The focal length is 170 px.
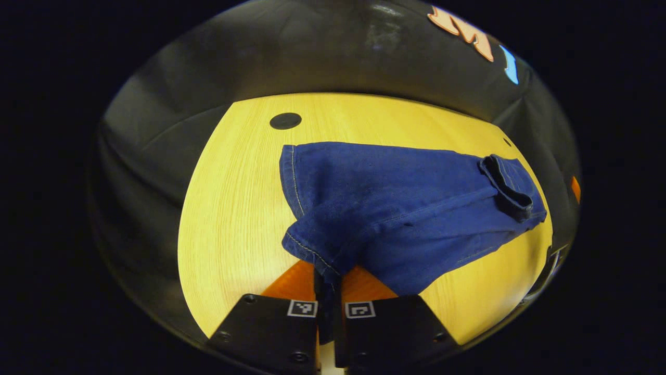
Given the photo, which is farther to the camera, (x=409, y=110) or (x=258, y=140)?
(x=409, y=110)

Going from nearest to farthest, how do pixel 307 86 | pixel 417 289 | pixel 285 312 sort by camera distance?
pixel 285 312 < pixel 417 289 < pixel 307 86

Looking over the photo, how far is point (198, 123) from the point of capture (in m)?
0.26

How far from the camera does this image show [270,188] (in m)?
0.18

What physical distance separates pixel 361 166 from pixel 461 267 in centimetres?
18.8

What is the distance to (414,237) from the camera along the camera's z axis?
14.1 centimetres

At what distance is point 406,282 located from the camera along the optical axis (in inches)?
4.60

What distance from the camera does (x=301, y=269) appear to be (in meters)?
0.11

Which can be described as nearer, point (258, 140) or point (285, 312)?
point (285, 312)

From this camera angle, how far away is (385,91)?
324 millimetres

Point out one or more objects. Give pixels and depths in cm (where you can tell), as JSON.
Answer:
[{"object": "wooden table", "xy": [234, 208], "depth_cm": 15.8}, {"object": "black cloth wall", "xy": [260, 62]}, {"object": "waist", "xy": [512, 187]}, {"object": "jeans", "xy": [411, 208], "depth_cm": 15.5}]

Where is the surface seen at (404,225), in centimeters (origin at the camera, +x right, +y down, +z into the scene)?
(7.0, 3.8, 14.8)

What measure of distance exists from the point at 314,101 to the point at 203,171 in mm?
245

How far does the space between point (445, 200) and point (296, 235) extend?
170 mm

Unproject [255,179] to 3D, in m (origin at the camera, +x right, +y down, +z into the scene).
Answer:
(-0.091, -0.014, 0.180)

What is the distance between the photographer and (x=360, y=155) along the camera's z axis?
0.651 feet

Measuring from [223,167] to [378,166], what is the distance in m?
0.20

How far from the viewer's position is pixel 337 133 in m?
0.24
